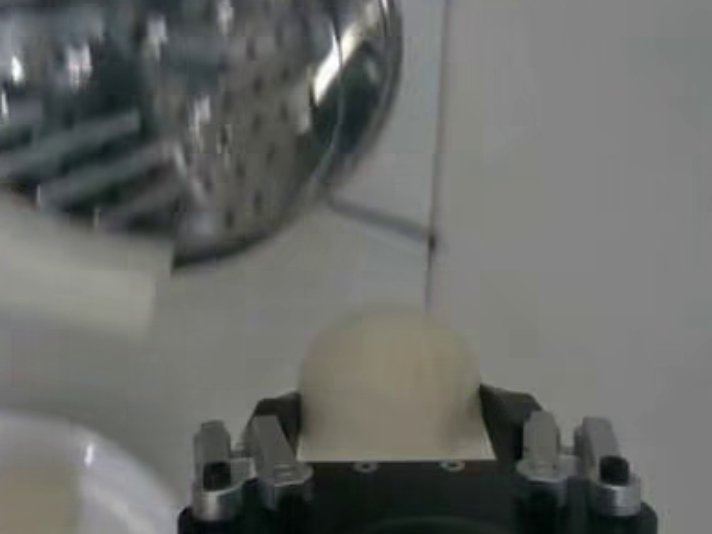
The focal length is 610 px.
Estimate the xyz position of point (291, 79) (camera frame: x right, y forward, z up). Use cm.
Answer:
(-4.2, 40.3, 12.5)

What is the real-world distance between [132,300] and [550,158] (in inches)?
17.09

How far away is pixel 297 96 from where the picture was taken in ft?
1.324

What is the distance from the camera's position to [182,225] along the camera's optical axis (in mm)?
351

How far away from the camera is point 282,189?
385 mm

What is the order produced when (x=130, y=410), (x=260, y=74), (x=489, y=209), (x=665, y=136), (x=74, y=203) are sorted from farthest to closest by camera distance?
(x=489, y=209) > (x=665, y=136) > (x=130, y=410) > (x=260, y=74) > (x=74, y=203)

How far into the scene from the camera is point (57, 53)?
33.7 centimetres

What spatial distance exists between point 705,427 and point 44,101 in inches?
20.99

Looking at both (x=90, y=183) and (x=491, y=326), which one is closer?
(x=90, y=183)

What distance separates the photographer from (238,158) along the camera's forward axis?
377 mm

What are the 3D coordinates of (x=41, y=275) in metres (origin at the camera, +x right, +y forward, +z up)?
(-0.142, 0.276, -0.004)

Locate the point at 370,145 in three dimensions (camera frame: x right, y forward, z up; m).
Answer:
(0.009, 0.352, 0.071)

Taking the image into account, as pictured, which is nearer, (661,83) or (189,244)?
(189,244)

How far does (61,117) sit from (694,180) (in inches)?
19.45

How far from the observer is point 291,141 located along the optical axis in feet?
1.298

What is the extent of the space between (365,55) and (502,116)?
0.875 ft

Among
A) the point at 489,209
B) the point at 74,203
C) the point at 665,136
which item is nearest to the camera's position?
the point at 74,203

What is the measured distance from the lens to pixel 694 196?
0.520 meters

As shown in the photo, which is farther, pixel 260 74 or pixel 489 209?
pixel 489 209

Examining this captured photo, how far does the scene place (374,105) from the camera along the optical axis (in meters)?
0.360

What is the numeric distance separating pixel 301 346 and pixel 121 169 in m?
0.246

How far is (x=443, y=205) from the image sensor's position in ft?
2.058

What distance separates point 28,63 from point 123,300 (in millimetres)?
147
